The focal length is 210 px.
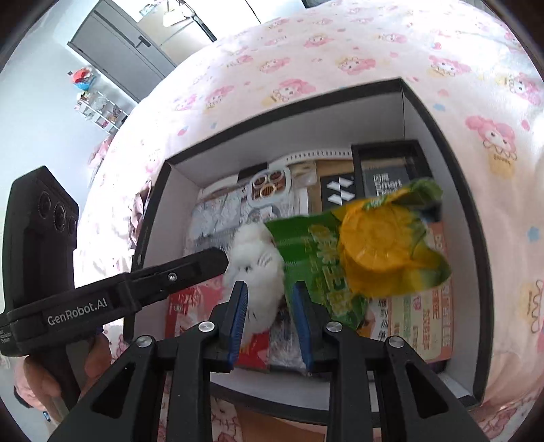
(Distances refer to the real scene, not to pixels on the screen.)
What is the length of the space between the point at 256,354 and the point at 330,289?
8.8 centimetres

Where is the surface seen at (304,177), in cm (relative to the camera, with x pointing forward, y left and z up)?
(22.4, -3.9, 6.0)

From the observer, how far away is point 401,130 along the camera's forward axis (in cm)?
17.2

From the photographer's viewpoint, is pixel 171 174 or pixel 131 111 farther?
pixel 131 111

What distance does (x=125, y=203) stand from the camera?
0.453 meters

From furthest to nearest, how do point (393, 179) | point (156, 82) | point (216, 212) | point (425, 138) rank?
1. point (156, 82)
2. point (216, 212)
3. point (393, 179)
4. point (425, 138)

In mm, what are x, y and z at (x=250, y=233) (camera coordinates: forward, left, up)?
(180, 16, -1)

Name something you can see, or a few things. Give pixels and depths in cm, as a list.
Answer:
- black-rimmed box (306,119): 18.3 cm
- printed packet (422,320): 11.4 cm
- white fluffy toy (255,272): 15.2 cm

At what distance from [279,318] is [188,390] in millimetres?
132

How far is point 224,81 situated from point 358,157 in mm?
479

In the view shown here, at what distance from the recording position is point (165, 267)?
0.110m

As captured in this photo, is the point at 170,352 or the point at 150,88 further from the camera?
the point at 150,88

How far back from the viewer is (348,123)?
180 millimetres

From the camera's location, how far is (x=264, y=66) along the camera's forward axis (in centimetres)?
40.7

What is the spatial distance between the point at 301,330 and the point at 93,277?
0.604 meters

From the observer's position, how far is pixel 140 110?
2.709 feet

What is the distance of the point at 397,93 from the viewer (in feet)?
0.439

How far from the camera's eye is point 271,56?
0.425 m
